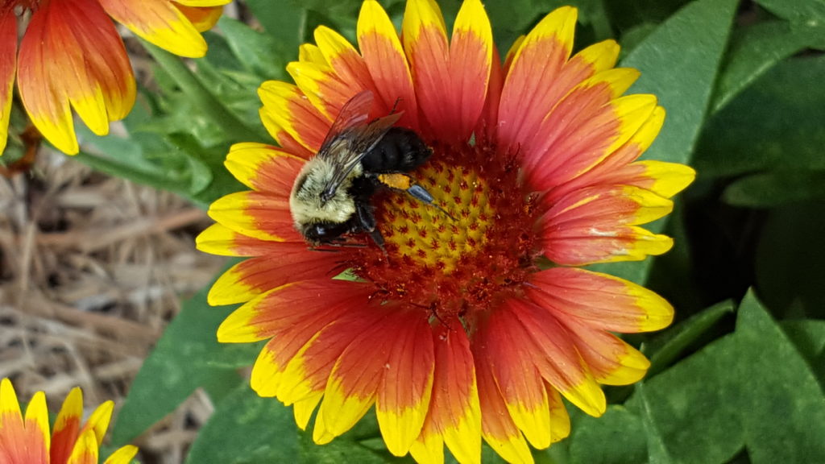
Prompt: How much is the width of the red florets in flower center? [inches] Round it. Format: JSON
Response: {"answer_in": 1}

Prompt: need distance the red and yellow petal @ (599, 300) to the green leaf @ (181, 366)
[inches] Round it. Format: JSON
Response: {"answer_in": 3}

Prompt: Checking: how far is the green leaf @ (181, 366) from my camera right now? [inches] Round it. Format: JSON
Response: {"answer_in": 8}

